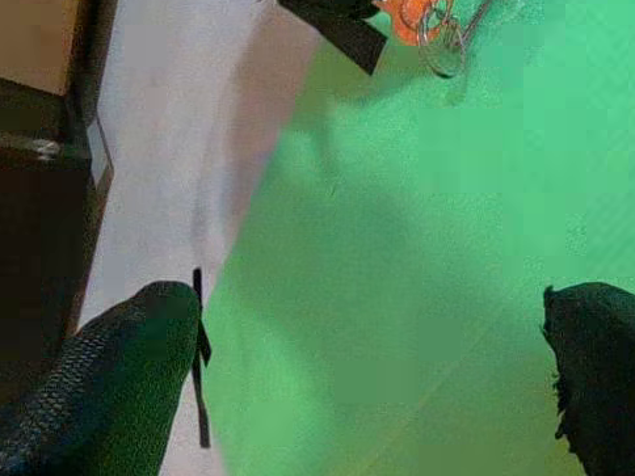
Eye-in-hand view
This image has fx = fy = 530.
Taking the surface at (137, 463) as the reference, the surface at (221, 468) is farther away by 25.2 centimeters.
Seen from the camera, the surface at (433, 130) lies at a depth of 19.7 centimeters.
Of the surface at (282, 190) and the surface at (110, 396), the one nearer the lens is the surface at (110, 396).
The surface at (273, 58) appears at a camera distance of 30.7 centimeters.
